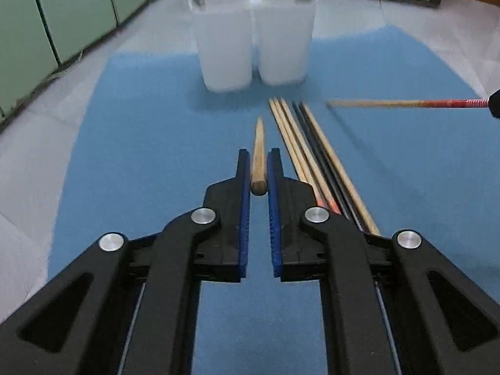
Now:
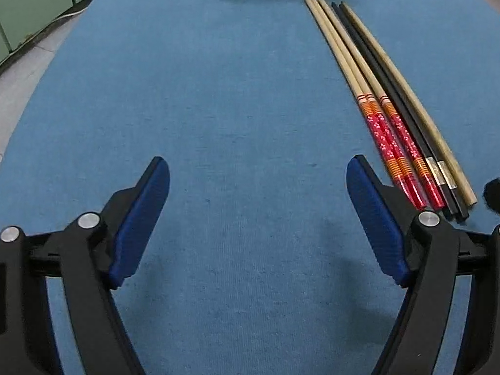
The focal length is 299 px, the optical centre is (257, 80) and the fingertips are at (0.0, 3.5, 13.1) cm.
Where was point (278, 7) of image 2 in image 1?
[245, 113]
